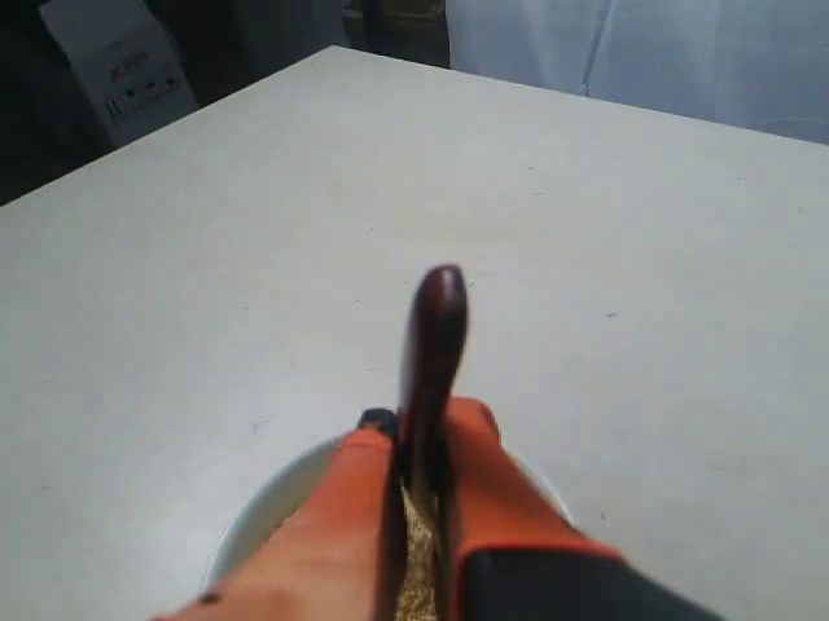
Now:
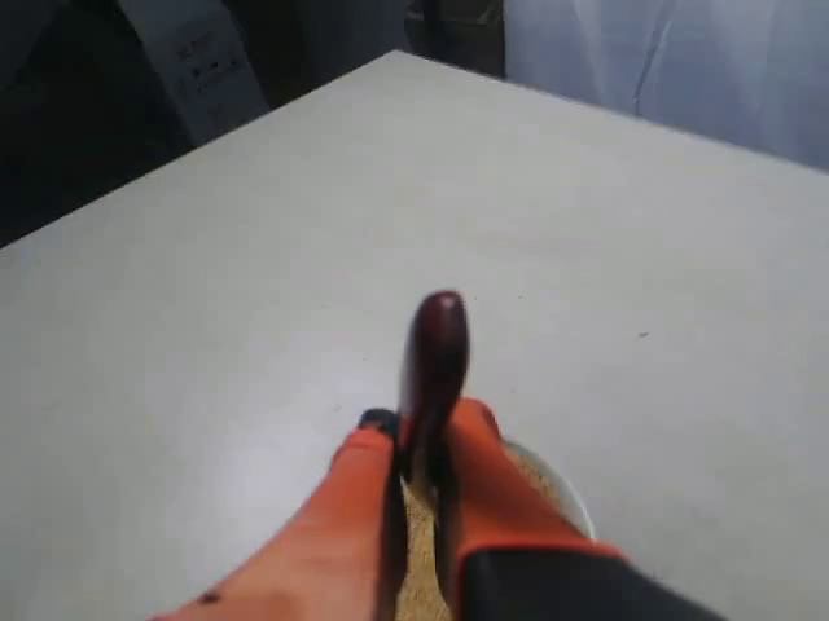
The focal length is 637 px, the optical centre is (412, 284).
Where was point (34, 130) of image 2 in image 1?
out of view
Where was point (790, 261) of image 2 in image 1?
[767, 222]
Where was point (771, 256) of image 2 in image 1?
[746, 218]
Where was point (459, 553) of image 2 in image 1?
on the gripper
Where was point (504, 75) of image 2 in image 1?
[449, 66]
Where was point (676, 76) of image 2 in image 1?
[626, 57]
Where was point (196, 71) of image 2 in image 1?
[130, 91]
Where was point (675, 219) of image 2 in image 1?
[639, 188]
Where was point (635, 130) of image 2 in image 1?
[589, 105]
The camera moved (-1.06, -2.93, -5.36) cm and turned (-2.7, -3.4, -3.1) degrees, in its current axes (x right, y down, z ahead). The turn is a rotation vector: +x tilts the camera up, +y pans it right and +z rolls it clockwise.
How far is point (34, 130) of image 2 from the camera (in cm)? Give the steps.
In image 1: out of view, so can't triangulate
Depth ≈ 149.7 cm
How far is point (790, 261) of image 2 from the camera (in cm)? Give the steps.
In image 1: (767, 222)
Lens distortion: small
Corrected for the turn = (767, 222) rotated by (2.7, 3.4, 3.1) degrees = (824, 210)
Parallax in y = 210 - 261 = -51 px
Pixels from centre = 210 - 284 = -74 px
Depth = (focal length × move down - pixels from centre × move ahead) / parallax = (637 × (-2.93) - (-74) × (-5.36)) / (-51) = (-1866.41 - 396.64) / (-51) = -2263.05 / (-51) = 44.4 cm
